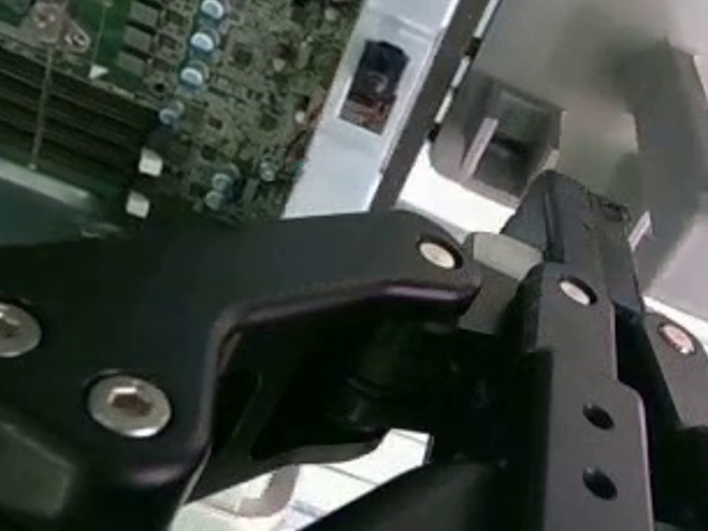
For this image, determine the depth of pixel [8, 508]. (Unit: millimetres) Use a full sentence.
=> The camera is separated from pixel [8, 508] by 72 millimetres.
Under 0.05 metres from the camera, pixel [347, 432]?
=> no
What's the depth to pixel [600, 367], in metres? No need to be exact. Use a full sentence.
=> In this image, the depth of pixel [600, 367] is roughly 0.10 metres.
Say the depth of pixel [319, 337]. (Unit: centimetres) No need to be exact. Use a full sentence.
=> From where the picture was taken, pixel [319, 337] is about 10 centimetres away.
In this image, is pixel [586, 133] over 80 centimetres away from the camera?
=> no
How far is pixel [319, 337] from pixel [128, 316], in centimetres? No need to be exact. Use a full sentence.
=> Taking depth into account, pixel [319, 337] and pixel [128, 316] are 2 centimetres apart.
